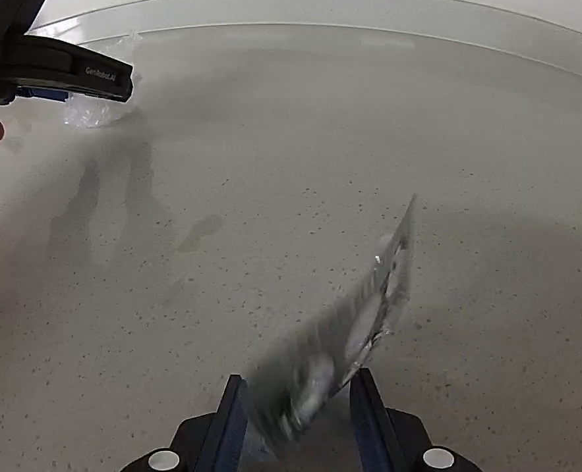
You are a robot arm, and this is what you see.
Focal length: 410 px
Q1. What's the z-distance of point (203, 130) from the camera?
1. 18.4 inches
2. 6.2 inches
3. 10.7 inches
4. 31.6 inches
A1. 3

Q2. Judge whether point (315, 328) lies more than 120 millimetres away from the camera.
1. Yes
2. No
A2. 1

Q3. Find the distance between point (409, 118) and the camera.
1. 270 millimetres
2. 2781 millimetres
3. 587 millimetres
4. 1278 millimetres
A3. 1

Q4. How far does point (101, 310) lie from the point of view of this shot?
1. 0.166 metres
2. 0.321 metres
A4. 1

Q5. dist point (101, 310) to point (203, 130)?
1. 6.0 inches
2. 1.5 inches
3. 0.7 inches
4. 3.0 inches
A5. 1

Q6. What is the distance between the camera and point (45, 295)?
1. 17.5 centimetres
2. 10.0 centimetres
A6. 1

